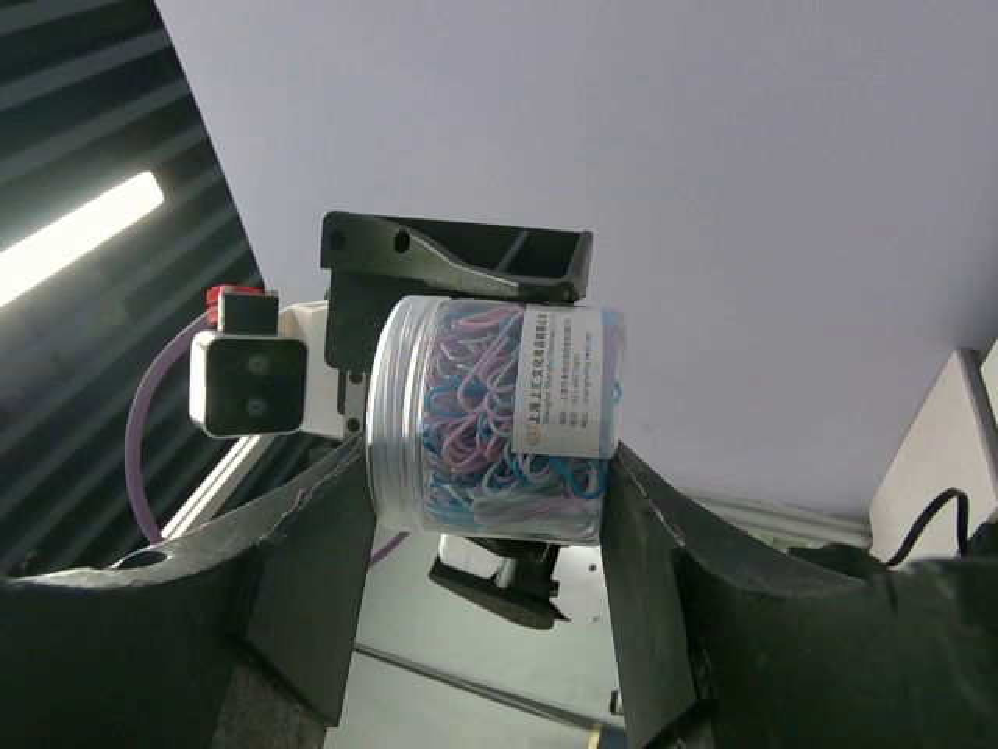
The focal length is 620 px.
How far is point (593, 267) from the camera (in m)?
0.682
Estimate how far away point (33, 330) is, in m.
2.228
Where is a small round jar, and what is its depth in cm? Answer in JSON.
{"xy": [493, 397], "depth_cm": 12.6}
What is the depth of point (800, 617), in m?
0.046
